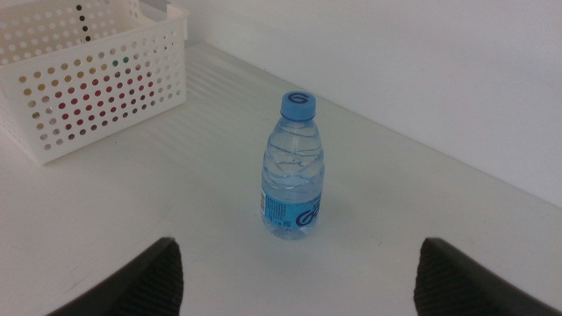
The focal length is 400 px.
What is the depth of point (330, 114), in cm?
64.8
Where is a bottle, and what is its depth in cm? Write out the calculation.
Position in the image: (293, 156)
Endpoints: (264, 162), (324, 168)
Span in the image = √((324 - 264)² + (168 - 162)²) = 60 px
Actual span ≈ 5.9 cm
Depth = focal length × actual span / span in the image = 400 × 5.9 / 60 = 39.3 cm
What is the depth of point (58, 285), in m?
0.372
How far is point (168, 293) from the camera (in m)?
0.106
